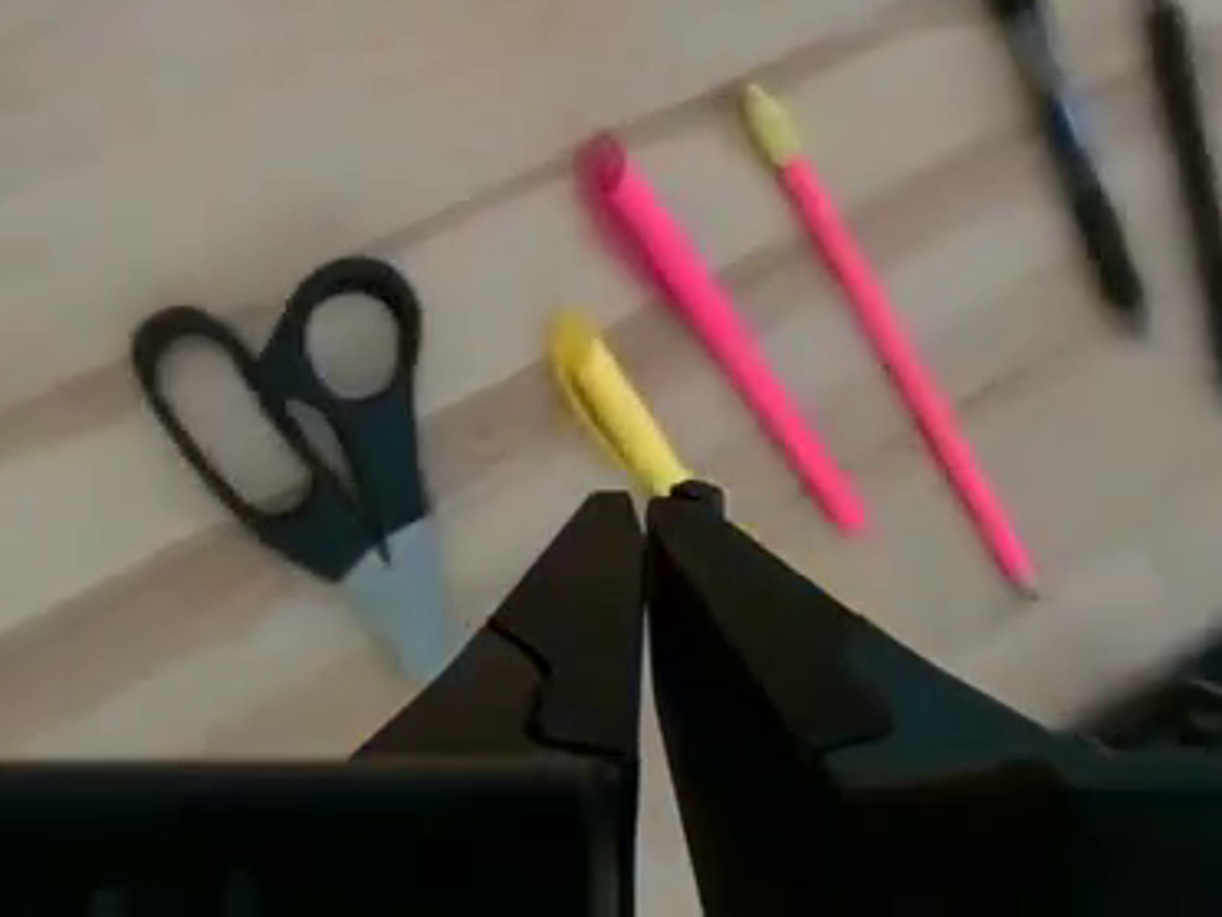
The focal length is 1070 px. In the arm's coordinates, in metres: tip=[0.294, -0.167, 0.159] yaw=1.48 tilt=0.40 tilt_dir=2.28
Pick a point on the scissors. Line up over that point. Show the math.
Scissors: at (294, 415)
Where the gripper would land: (392, 374)
Error right in the image ≈ -0.024 m
Error up in the image ≈ -0.009 m
Image right, in the arm's axes = (cos(yaw), sin(yaw)) = (cos(1.48), sin(1.48)) = (0.091, 0.996)
Image up, in the arm's axes = (-sin(yaw), cos(yaw)) = (-0.996, 0.091)
Move = error right × image right + error up × image up = -0.024 × (0.091, 0.996) + (-0.009) × (-0.996, 0.091) = (0.007, -0.025) m
Target = tip + move = (0.294, -0.167) + (0.007, -0.025) = (0.301, -0.192) m
Distance to move = √(0.007² + (-0.025)²) = 0.026 m
Lined up before moving (within 0.02 m)? 0.026 ≥ 0.02, so no
